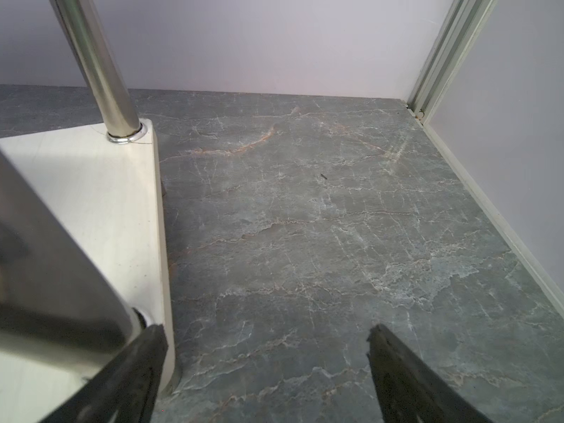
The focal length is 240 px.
Input: does the camera sit more than 0.15 m from the point at column 331, row 135
Output: Yes
Input: What is the direct line distance between the point at column 265, row 371 and the point at column 258, row 270? (in metres) Reply in plain English.
Output: Best guess: 0.066 m.
Input: From the camera's point of view, is the point at column 258, row 270 or the point at column 157, row 373 farther away? Reply in plain English.
Output: The point at column 258, row 270 sits farther back.
Input: What depth would a depth sensor at the camera report for the point at column 265, row 371? (in metres) Reply in plain English.
Output: 0.156 m or so.
Input: Taking 0.21 m as the threshold, is the point at column 362, row 115 beyond it from the camera?
Output: Yes
Input: In the actual world, the point at column 441, row 247 is how far from the point at column 331, row 135? (in metres) Reply in plain English.
Output: 0.183 m or so.
Input: What's the distance to the point at column 514, row 390 from the camera position? (in metres) Reply in plain English.
Output: 0.168 m from the camera.
